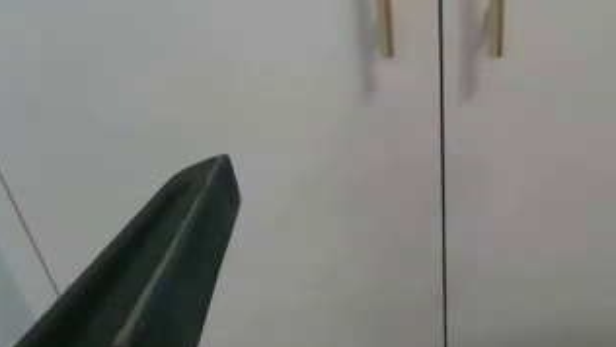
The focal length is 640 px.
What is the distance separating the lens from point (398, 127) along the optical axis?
55.7 cm

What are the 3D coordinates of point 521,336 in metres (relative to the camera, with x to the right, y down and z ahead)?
(0.239, 0.183, 0.674)

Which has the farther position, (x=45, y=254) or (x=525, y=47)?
(x=45, y=254)

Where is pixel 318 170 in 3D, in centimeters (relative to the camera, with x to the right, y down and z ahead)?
(1.3, -0.3, 59.6)

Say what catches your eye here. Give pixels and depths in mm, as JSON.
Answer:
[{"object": "cabinet doors", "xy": [441, 96], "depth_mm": 536}]

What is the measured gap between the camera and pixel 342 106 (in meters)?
0.555

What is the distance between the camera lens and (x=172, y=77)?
569mm

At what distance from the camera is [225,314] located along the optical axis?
28.34 inches

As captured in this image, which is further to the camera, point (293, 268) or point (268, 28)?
point (293, 268)

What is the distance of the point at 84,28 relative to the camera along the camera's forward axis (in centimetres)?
55.8

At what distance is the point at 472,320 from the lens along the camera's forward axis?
672 mm

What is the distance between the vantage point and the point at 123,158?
0.625m

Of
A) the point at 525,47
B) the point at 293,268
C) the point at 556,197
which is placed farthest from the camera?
the point at 293,268

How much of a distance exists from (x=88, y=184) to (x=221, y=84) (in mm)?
179

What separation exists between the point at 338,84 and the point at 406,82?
2.28 inches

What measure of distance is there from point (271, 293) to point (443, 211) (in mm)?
212

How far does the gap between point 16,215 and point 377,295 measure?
367 millimetres

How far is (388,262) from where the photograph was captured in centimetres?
64.4
